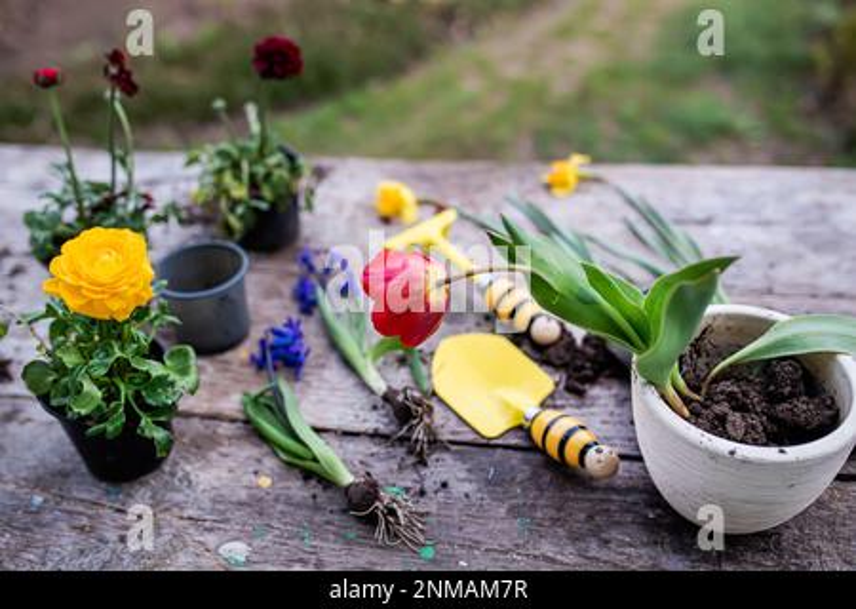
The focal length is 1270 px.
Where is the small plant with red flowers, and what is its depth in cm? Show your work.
Location: (255, 162)
Opposite edges: (248, 248), (269, 37)
Size in pixels = sqrt((269 - 248)**2 + (248 - 37)**2) = 212 px
Physical size ~ 21.0 cm
Distance from the camera = focal length * physical size / size in pixels = 1270 * 21.0 / 212 = 125.8 cm
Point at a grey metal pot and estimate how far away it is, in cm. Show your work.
Location: (208, 294)
Opposite edges: (200, 242), (217, 353)
Size in pixels = sqrt((217 - 200)**2 + (353 - 242)**2) = 112 px
Physical size ~ 10.2 cm
Distance from the camera = focal length * physical size / size in pixels = 1270 * 10.2 / 112 = 115.7 cm
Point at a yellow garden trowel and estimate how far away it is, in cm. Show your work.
Location: (512, 400)
Opposite edges: (438, 347), (617, 471)
Size in pixels = sqrt((617 - 438)**2 + (471 - 347)**2) = 218 px
Physical size ~ 18.9 cm
Distance from the camera = focal length * physical size / size in pixels = 1270 * 18.9 / 218 = 110.1 cm
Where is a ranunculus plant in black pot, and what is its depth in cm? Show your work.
Location: (109, 356)
Opposite edges: (90, 229), (128, 480)
Size in pixels = sqrt((128 - 90)**2 + (480 - 229)**2) = 254 px
Physical size ~ 19.9 cm
Distance from the camera = focal length * physical size / size in pixels = 1270 * 19.9 / 254 = 99.5 cm
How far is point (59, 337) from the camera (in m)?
1.033
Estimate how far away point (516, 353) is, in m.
1.145
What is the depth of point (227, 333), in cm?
116.3
